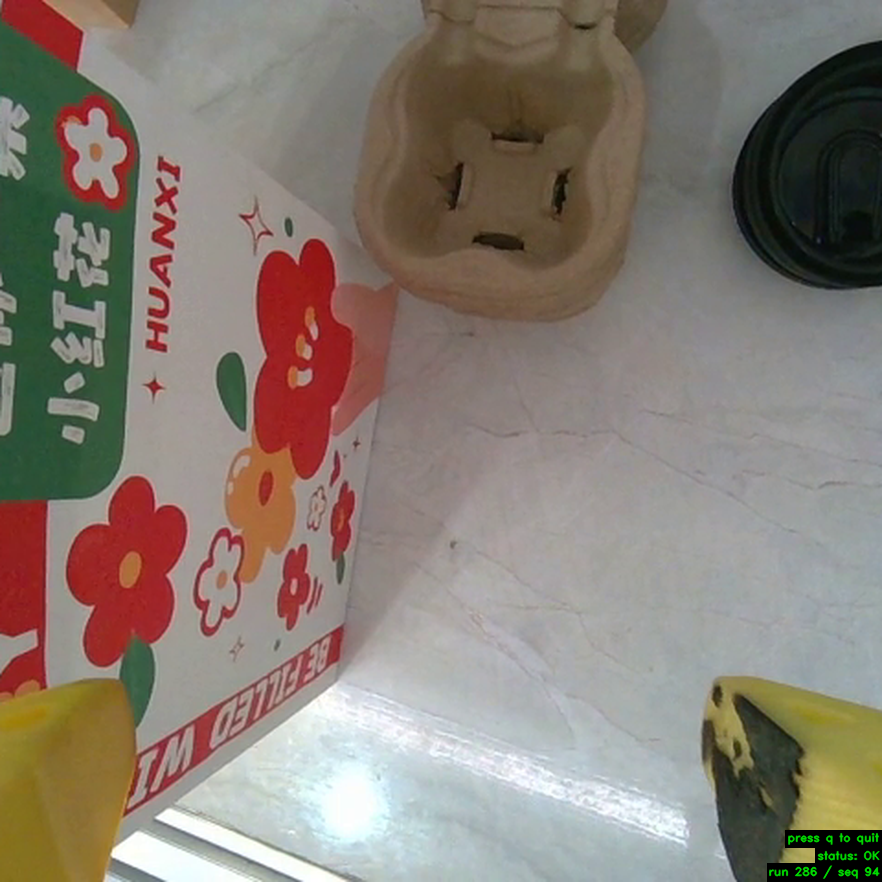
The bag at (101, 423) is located 0.115 m from the end effector's fingertips.
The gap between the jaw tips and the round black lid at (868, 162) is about 0.311 m.
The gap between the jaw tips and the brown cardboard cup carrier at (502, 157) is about 0.274 m.
